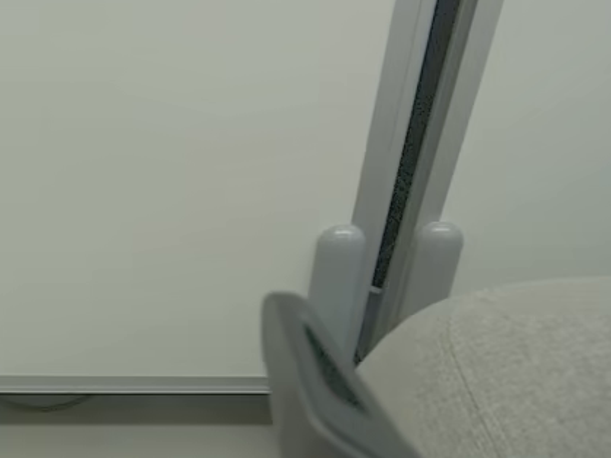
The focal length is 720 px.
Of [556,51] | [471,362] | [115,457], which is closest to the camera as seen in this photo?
[471,362]

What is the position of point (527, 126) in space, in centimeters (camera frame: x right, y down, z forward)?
(16.6, -7.9, 61.5)

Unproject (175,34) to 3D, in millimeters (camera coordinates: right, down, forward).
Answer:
(-92, -138, 507)

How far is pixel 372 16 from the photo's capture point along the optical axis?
538 mm

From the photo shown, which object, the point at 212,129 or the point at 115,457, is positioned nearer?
the point at 212,129

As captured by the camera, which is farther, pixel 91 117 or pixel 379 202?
pixel 379 202

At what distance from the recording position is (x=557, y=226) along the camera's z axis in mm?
672

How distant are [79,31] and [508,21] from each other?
0.308 metres

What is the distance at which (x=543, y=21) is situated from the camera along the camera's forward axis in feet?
1.886

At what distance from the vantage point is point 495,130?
0.612 m

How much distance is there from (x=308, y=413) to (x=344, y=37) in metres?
0.484

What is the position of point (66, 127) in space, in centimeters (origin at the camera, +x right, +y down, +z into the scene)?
(-17.8, -7.8, 51.8)

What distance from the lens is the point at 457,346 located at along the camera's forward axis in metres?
0.331

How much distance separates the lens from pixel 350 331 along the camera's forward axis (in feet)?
2.239

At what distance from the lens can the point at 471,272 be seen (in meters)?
0.680

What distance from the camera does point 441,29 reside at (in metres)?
0.561

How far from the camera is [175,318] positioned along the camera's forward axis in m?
0.625

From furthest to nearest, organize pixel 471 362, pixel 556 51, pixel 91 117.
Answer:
pixel 556 51, pixel 91 117, pixel 471 362

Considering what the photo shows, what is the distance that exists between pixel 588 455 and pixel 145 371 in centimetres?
45.7

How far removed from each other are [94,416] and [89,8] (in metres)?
0.417

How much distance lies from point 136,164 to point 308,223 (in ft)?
0.502

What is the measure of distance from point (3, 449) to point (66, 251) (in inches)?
9.02

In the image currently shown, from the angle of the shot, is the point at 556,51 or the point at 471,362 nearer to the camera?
the point at 471,362
